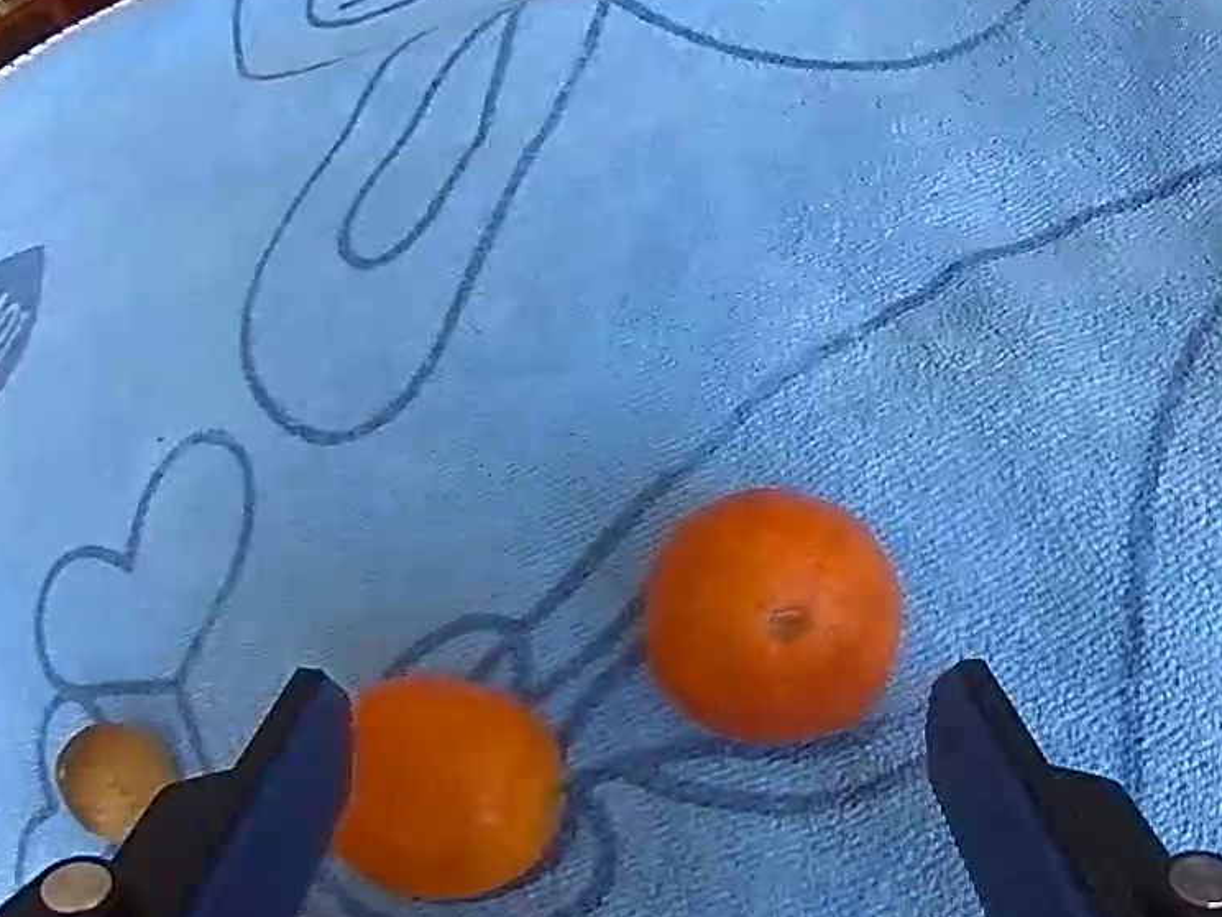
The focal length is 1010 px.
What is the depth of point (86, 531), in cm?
23.6
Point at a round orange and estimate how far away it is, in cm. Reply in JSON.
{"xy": [772, 605], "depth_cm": 13.9}
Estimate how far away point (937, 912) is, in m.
0.13
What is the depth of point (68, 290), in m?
0.31
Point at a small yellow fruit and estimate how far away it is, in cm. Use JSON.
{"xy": [115, 768], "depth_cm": 17.4}
